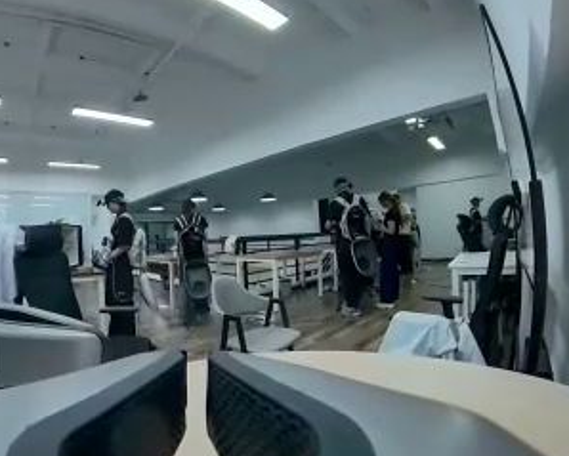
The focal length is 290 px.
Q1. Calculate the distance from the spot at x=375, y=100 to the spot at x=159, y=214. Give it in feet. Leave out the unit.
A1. 12.5

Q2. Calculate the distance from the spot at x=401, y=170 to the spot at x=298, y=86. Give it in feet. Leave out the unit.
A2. 9.0

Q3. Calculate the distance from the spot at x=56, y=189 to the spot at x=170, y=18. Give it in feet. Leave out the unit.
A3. 12.3

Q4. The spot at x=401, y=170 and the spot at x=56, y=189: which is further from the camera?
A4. spot at x=401, y=170

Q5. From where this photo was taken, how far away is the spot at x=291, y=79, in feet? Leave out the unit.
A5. 11.8

